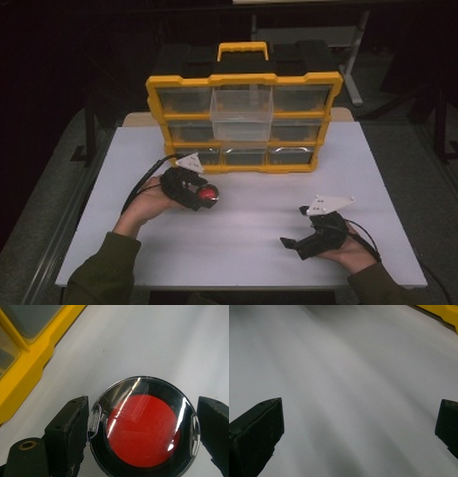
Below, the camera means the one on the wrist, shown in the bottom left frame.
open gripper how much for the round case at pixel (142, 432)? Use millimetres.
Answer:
51 mm.
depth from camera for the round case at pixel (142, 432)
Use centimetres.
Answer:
8.3 cm.
